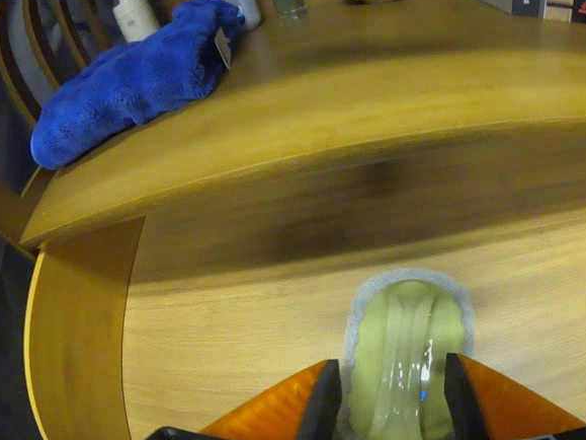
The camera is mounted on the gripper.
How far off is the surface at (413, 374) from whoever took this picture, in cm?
13.1 centimetres
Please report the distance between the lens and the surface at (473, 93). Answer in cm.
13.4 centimetres
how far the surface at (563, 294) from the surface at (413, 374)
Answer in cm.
12.9 centimetres
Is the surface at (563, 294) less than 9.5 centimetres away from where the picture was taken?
no
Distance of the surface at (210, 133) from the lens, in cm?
17.9 centimetres
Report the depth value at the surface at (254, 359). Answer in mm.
219 millimetres
